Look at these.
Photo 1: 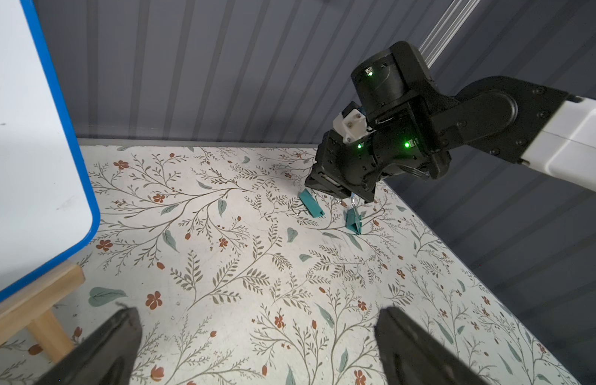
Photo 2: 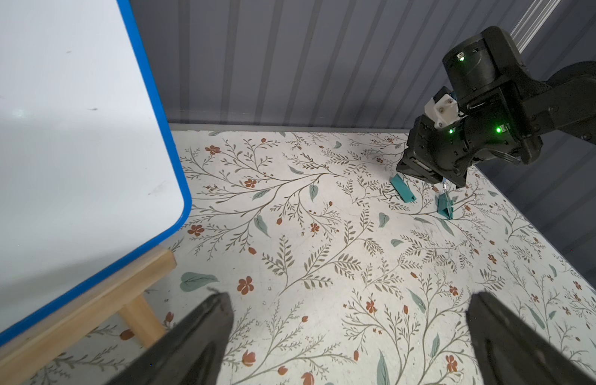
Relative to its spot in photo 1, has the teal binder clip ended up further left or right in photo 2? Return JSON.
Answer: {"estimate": "right"}
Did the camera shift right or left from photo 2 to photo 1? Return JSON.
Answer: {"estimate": "right"}
